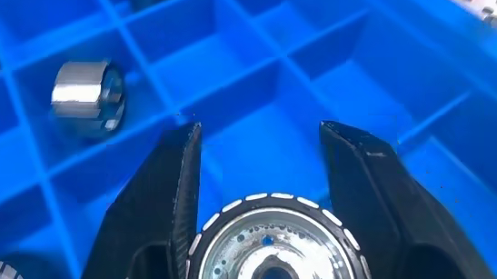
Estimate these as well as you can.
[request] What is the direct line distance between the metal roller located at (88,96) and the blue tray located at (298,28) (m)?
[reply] 0.120 m
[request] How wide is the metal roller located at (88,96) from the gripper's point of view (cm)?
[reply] 3.0 cm
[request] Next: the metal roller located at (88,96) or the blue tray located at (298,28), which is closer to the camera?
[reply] The metal roller
